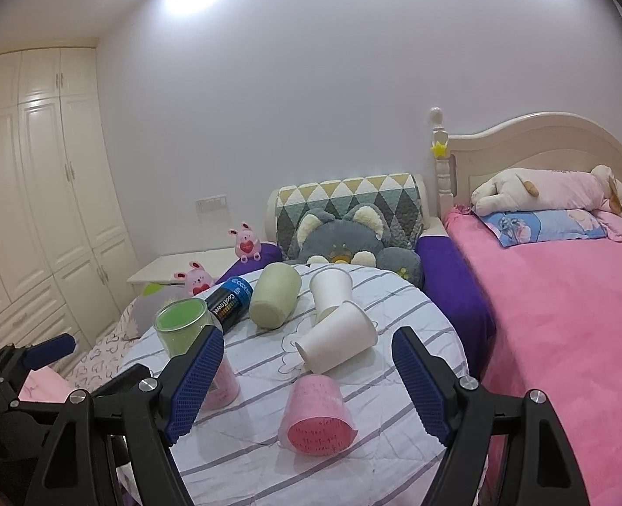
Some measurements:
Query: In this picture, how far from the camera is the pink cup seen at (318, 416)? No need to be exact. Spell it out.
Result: twenty centimetres
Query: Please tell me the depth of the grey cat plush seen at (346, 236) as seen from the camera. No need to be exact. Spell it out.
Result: one hundred three centimetres
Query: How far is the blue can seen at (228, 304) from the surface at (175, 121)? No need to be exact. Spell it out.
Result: one hundred forty-two centimetres
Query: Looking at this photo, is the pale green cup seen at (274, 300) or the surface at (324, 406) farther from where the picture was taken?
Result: the pale green cup seen at (274, 300)
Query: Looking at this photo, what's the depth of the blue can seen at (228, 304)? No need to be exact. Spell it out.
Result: forty-four centimetres
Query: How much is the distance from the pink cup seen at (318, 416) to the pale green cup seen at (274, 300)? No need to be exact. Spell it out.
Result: twenty-four centimetres
